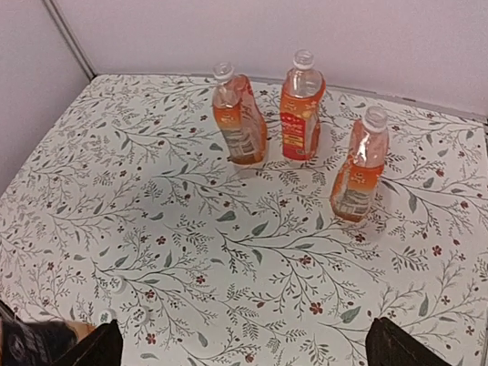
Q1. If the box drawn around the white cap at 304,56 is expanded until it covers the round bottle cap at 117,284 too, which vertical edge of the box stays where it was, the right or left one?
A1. right

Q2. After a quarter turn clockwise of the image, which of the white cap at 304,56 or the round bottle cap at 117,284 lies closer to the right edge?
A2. the white cap

